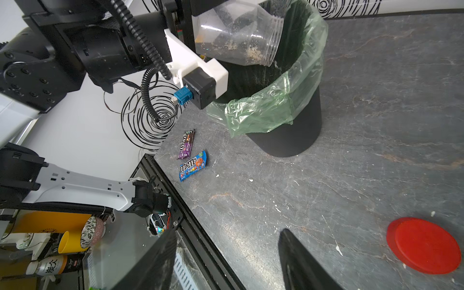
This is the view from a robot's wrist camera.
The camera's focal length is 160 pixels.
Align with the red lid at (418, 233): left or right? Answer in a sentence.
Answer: To center on the red lid at (418, 233), the arm must translate right.
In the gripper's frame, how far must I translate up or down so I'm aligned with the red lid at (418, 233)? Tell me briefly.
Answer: The gripper should go 12.9 centimetres down.
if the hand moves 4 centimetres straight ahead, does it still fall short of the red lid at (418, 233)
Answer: yes
